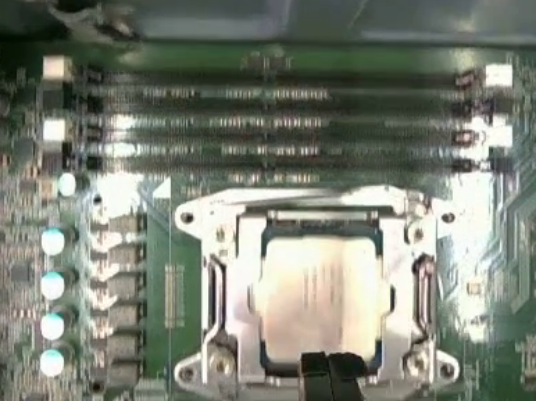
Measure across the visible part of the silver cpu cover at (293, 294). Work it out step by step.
Real size: about 8.2 cm
Edges: (203, 296), (435, 293)
Size in the image = sqrt((435 - 203)^2 + (296 - 293)^2) = 232 px
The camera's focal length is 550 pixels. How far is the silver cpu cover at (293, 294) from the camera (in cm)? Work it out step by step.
Depth = focal length * real size / size in the image = 550 * 8.2 / 232 = 19.4 cm
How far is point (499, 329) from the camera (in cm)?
20.3
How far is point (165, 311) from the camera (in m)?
0.20
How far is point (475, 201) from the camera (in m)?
0.20
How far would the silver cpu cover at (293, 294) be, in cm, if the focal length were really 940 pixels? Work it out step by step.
Depth = focal length * real size / size in the image = 940 * 8.2 / 232 = 33.2 cm
